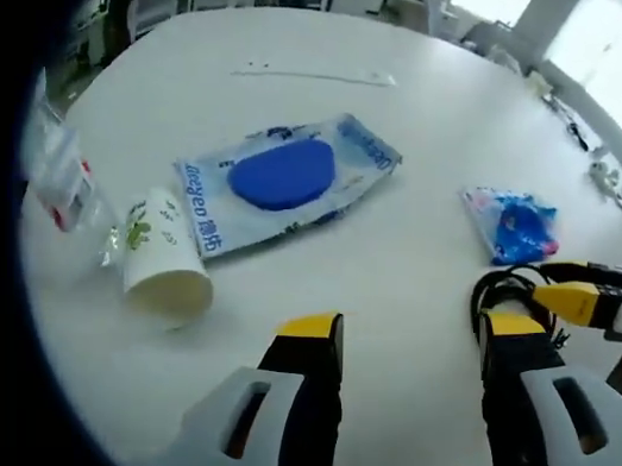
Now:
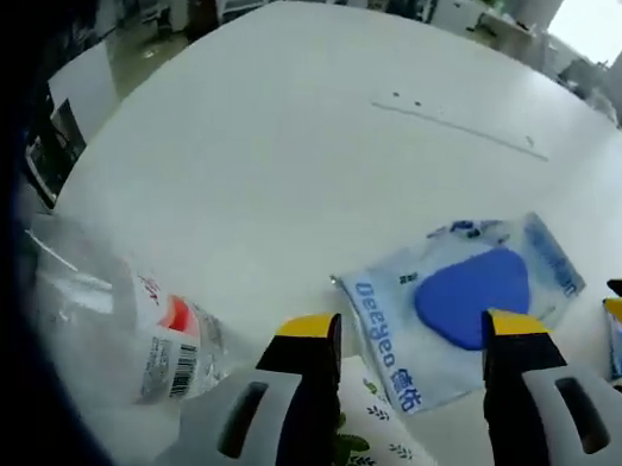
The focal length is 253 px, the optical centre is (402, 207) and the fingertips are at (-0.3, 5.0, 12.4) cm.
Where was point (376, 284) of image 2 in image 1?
[201, 169]
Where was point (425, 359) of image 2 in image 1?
[231, 216]
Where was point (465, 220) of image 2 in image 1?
[280, 127]
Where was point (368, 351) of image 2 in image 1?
[183, 199]
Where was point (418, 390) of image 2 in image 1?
[220, 236]
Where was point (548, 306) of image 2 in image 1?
[355, 176]
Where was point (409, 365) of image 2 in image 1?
[217, 218]
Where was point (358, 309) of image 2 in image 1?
[183, 176]
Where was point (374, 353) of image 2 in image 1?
[187, 202]
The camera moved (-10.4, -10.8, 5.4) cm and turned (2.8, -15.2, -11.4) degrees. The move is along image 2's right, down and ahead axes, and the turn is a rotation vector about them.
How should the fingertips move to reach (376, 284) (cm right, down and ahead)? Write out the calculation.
Same point in image 1: (201, 169)
Lens distortion: too large to triangulate
Estimated depth ≈ 16.5 cm
Right of the camera ≈ -1.8 cm
Down from the camera ≈ 5.2 cm
Offset = (right, down, depth) - fingertips = (-1.8, 5.2, 16.5) - (-0.3, 5.0, 12.4) = (-1.5, 0.2, 4.1) cm
Would the fingertips close on that exact spot? no
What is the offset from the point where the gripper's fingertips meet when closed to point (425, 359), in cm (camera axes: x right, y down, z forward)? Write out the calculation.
Same point in image 1: (231, 216)
Lens distortion: too large to triangulate
Estimated depth ≈ 14.6 cm
Right of the camera ≈ 1.5 cm
Down from the camera ≈ 10.1 cm
Offset = (right, down, depth) - fingertips = (1.5, 10.1, 14.6) - (-0.3, 5.0, 12.4) = (1.8, 5.1, 2.2) cm
Would the fingertips close on that exact spot? no
